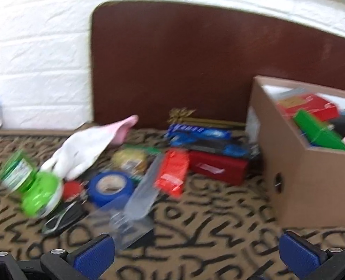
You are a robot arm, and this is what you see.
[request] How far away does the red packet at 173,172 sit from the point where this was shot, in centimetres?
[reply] 35.7 cm
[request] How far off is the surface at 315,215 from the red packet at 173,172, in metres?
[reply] 0.197 m
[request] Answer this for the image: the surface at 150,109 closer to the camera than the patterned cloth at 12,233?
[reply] No
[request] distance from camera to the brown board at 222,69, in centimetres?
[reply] 47.3 cm
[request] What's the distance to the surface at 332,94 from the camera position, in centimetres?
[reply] 45.9 cm
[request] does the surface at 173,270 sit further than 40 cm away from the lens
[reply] No
